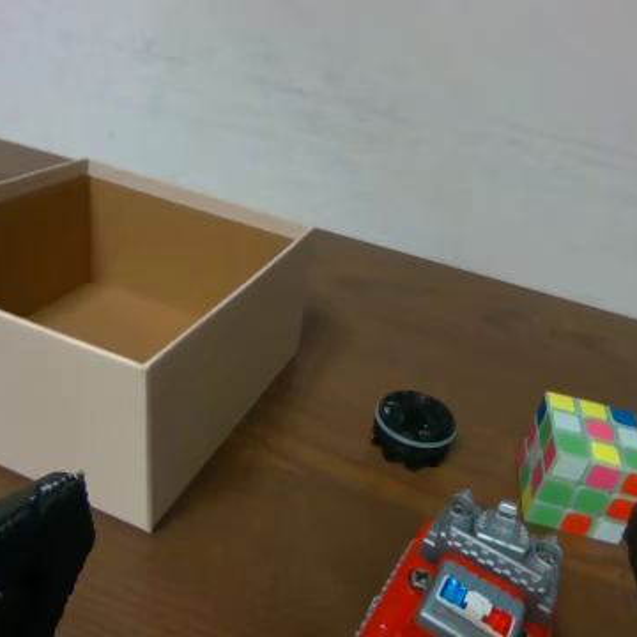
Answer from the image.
Would taping a card over the right half of the image leave the red toy vehicle at pixel [471, 586] mostly uncovered? no
If someone named the wrong side of the red toy vehicle at pixel [471, 586] for the colour cube at pixel [584, 460] from the camera's view, which side would a correction say: left or right? right
From the camera's view, if a tape measure were pulled out from the gripper to reach the colour cube at pixel [584, 460], which way would it extend, left or right? right
